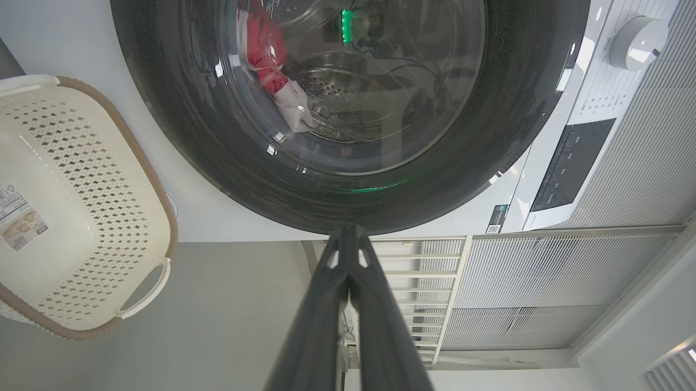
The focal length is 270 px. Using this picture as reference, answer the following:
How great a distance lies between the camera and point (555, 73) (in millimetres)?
262

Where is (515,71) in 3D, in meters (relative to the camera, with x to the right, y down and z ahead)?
(0.180, -0.129, 0.277)

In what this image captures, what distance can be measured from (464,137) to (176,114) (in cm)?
36.2

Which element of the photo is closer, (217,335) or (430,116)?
(430,116)

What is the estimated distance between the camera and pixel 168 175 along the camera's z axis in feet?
1.40

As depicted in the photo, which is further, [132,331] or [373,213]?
[132,331]

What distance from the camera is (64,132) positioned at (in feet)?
1.18

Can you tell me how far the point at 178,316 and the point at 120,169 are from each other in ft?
1.32

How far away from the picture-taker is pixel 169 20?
10.52 inches

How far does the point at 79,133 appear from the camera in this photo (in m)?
0.36

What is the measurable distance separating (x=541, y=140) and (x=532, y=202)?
11.5 cm

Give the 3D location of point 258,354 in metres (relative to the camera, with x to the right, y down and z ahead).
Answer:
(-0.346, 0.631, 0.992)

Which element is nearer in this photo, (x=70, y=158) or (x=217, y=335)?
(x=70, y=158)

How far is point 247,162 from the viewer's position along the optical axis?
36.4cm

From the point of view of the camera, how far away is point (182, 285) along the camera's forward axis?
63.9cm

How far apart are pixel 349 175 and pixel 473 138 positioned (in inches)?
6.77

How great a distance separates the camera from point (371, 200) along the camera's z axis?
395 millimetres

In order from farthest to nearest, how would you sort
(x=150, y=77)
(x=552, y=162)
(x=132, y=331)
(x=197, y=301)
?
(x=197, y=301)
(x=132, y=331)
(x=552, y=162)
(x=150, y=77)

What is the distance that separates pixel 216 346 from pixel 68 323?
0.54 meters

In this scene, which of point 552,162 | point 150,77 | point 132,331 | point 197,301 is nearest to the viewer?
point 150,77

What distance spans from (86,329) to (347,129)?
427 mm

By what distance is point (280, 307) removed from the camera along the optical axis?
122.2 centimetres

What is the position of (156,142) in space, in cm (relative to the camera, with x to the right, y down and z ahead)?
(-29.2, -7.4, 38.9)
